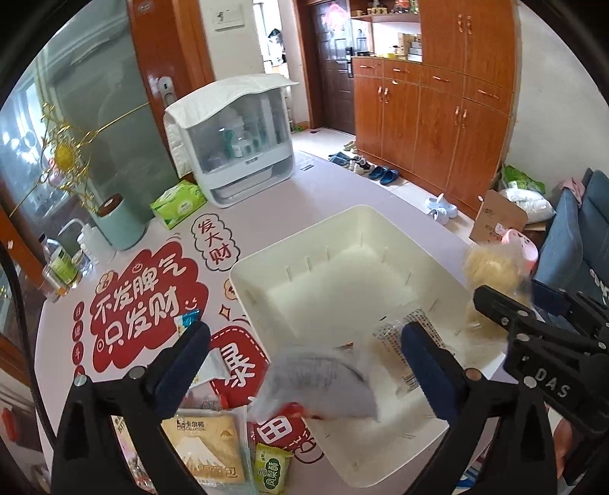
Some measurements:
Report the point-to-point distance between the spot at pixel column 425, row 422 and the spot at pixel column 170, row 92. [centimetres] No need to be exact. 82cm
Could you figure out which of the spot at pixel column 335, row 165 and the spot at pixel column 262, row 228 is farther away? The spot at pixel column 335, row 165
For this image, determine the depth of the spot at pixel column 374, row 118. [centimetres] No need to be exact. 166cm
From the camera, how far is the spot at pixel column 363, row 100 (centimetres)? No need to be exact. 162cm
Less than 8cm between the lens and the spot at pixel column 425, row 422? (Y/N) N
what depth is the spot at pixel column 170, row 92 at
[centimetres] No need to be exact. 42cm
